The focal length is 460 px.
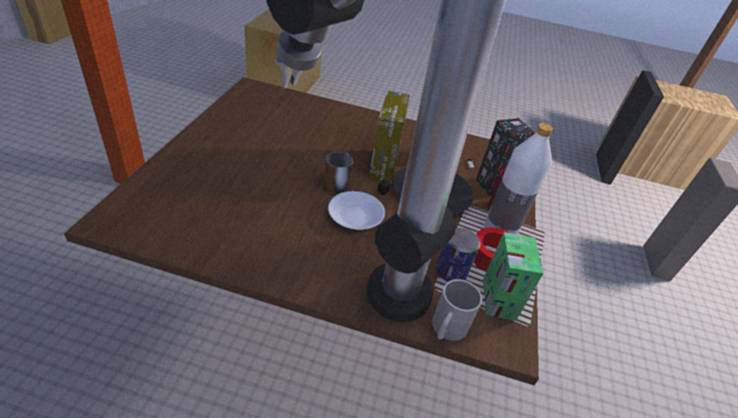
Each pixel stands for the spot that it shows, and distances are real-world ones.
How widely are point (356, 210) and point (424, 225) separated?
1.302 feet

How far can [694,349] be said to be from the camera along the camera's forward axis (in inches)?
73.56

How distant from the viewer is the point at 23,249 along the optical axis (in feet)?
5.93

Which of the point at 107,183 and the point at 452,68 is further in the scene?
the point at 107,183

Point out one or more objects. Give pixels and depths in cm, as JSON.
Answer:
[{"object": "mug", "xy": [454, 315], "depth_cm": 87.8}, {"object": "bottle", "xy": [521, 182], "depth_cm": 104.3}, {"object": "plate", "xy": [356, 210], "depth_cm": 117.7}, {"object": "box", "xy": [501, 151], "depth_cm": 121.9}]

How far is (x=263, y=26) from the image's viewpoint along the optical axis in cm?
249.8

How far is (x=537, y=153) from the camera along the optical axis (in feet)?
3.29

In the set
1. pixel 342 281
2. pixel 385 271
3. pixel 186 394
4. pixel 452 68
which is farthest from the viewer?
pixel 186 394

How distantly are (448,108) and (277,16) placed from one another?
0.995ft

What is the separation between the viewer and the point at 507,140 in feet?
3.90

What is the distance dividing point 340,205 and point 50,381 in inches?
43.59

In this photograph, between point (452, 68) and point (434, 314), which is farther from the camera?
point (434, 314)

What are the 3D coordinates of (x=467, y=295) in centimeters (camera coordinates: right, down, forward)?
(20.0, 17.5, 93.4)

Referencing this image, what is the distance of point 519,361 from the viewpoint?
2.989ft

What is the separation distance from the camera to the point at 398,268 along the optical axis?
0.86 metres

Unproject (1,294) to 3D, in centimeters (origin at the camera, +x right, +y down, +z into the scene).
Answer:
(-131.3, 30.6, 164.8)

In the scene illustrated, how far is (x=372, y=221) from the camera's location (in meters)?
1.15

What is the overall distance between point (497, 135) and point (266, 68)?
1.76 meters
